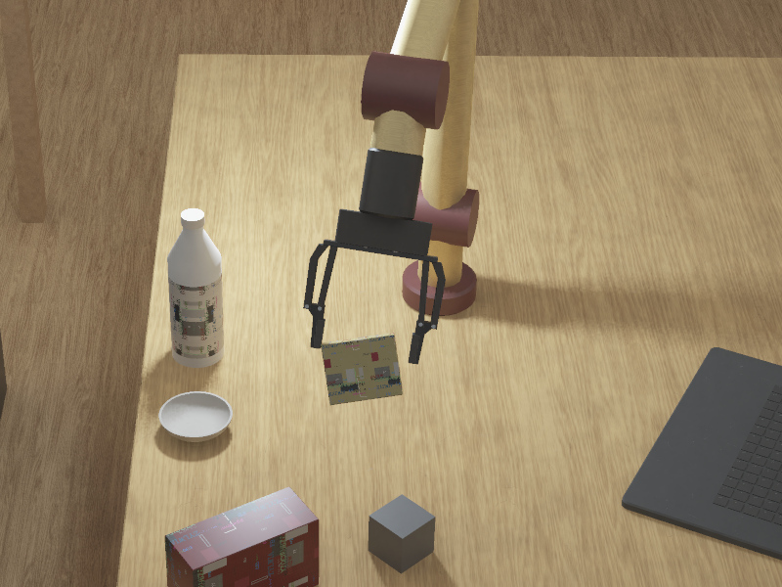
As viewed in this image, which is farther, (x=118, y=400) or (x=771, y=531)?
(x=118, y=400)

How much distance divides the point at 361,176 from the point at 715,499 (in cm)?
86.9

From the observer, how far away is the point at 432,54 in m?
2.17

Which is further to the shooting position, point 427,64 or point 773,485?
point 773,485

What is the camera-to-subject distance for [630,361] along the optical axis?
100.17 inches

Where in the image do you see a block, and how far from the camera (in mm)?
(401,533), 2173 mm

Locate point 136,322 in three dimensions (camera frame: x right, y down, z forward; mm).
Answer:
(-512, 58, 3822)

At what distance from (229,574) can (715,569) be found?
571 mm

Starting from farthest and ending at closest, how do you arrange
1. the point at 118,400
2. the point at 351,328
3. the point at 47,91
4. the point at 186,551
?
the point at 47,91 > the point at 118,400 > the point at 351,328 > the point at 186,551

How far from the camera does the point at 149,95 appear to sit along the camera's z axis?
4586mm

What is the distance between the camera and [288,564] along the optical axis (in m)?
2.13

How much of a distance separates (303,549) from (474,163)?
983mm

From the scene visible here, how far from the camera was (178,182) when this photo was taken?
2887 millimetres

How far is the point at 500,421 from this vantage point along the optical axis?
2.43m

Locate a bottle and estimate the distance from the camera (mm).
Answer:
(195,294), 2441 mm

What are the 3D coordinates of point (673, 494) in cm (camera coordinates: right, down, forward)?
(34.2, 24.4, 230.6)

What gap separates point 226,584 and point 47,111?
2614 mm

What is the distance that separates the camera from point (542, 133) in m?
3.04

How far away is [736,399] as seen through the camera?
2463 mm
